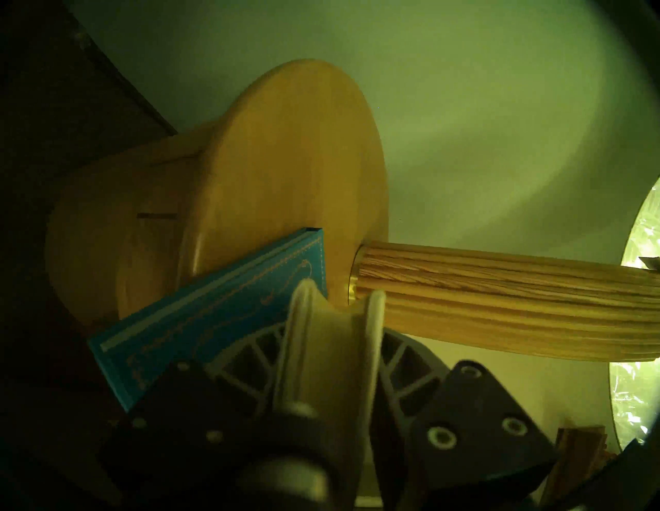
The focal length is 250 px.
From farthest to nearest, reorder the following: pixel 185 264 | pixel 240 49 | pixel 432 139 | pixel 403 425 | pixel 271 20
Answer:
pixel 432 139
pixel 240 49
pixel 271 20
pixel 185 264
pixel 403 425

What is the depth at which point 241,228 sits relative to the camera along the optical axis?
5.56 inches

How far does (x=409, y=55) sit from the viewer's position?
1.174ft

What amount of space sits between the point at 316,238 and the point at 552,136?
0.524 metres

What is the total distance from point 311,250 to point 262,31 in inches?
17.14

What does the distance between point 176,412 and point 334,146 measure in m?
0.241

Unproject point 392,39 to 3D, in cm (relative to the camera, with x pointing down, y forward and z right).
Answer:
(-33.4, 34.2, 9.9)

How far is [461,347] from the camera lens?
38.23 inches

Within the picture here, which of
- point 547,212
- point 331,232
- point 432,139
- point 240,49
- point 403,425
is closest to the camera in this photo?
point 403,425

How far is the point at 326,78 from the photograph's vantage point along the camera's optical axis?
8.46 inches

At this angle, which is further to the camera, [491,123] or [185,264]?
[491,123]

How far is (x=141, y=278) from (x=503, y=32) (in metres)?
0.521

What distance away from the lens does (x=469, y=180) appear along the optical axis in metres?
0.579

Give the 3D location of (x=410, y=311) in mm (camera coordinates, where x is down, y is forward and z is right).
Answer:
(67, 287, 96)

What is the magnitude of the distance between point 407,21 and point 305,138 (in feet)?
1.004

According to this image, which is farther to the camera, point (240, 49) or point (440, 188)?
point (440, 188)

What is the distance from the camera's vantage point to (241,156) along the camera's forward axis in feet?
0.445

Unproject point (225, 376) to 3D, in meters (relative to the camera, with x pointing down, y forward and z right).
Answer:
(0.039, 0.075, -0.033)

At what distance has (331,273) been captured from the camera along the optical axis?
0.267 metres

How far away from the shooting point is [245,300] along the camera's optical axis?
0.122 metres

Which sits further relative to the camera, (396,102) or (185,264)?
(396,102)

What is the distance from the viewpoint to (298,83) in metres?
0.176

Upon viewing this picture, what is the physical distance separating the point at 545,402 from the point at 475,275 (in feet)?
3.297
